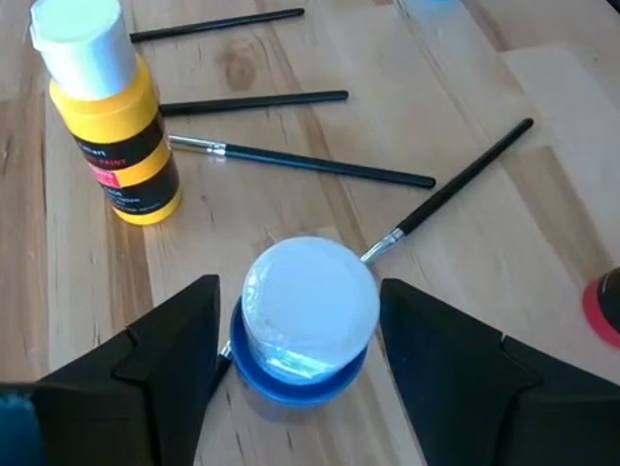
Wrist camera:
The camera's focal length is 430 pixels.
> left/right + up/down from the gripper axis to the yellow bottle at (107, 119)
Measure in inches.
Go 2.4in left and 1.6in up.
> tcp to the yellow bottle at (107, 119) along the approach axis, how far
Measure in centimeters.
Close to 4.6cm.
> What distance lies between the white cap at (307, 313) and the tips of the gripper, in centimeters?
2.9cm.
